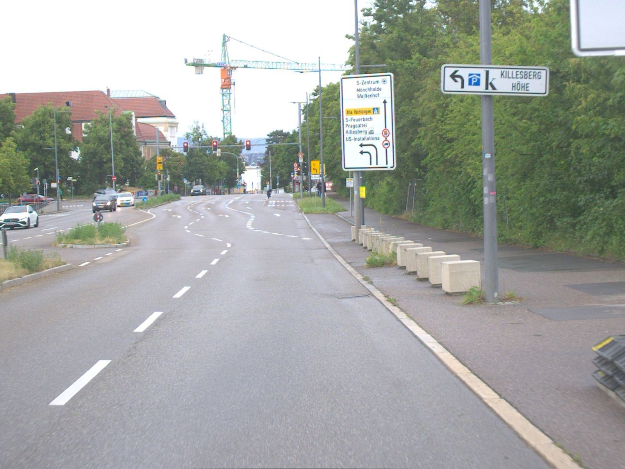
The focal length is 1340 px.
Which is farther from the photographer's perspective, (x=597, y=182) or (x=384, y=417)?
(x=597, y=182)

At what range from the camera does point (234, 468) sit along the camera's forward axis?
8031 millimetres

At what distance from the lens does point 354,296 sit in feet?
74.0

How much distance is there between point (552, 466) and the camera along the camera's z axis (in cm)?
802

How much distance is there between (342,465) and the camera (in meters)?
8.06

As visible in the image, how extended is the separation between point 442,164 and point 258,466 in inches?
1654

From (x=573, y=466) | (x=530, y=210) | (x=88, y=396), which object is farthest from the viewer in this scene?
(x=530, y=210)

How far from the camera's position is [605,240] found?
1068 inches

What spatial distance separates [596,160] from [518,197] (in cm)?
850

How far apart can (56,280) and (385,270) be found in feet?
22.6

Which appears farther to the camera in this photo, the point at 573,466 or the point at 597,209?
the point at 597,209

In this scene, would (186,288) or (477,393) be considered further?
(186,288)

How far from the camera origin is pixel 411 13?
6569 centimetres

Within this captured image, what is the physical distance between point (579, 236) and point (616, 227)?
404 centimetres

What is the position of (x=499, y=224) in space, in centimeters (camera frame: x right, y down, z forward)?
(599, -32, 4287)

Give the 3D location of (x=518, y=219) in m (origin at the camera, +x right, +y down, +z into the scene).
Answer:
(5.67, -0.42, 37.01)

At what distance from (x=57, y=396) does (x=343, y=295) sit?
12.3 m

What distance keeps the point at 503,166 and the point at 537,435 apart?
26676mm

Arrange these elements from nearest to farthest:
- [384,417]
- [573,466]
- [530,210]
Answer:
1. [573,466]
2. [384,417]
3. [530,210]

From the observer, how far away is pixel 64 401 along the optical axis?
34.6 feet

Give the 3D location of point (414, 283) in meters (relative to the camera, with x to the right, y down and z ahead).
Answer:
(1.83, 0.87, 24.06)

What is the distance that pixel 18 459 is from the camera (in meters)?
8.28

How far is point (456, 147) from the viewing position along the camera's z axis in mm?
45615
